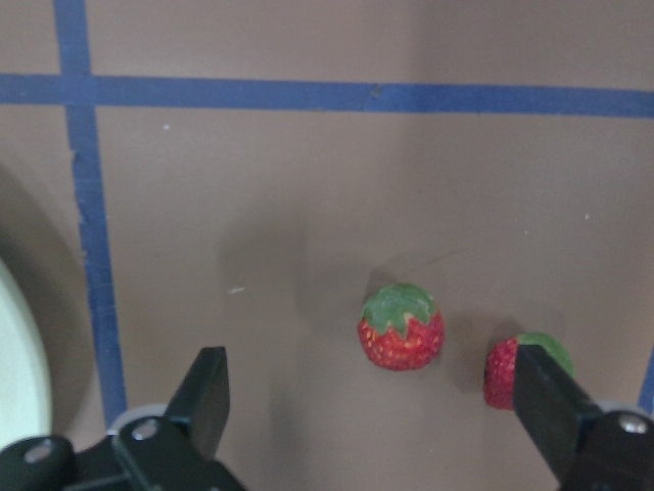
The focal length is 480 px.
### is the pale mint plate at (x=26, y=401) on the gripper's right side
no

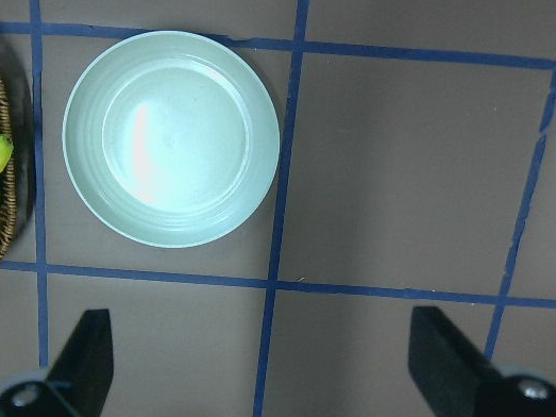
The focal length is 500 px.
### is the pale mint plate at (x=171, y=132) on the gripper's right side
no

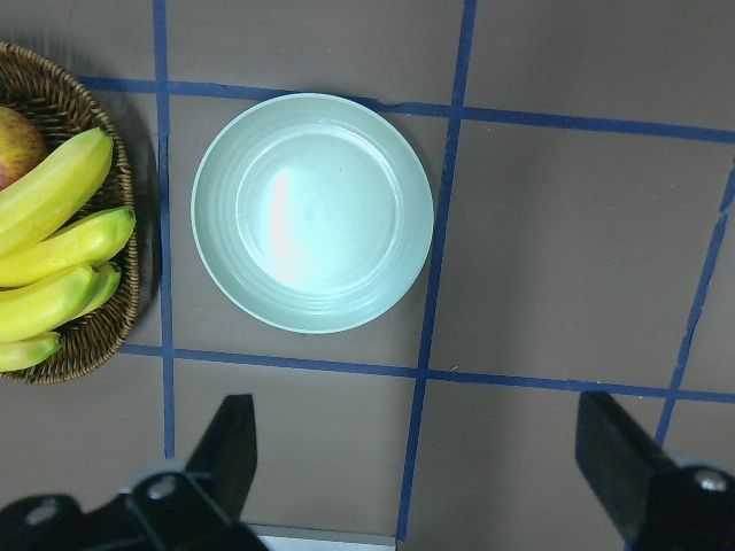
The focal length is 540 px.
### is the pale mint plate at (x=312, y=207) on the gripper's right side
no

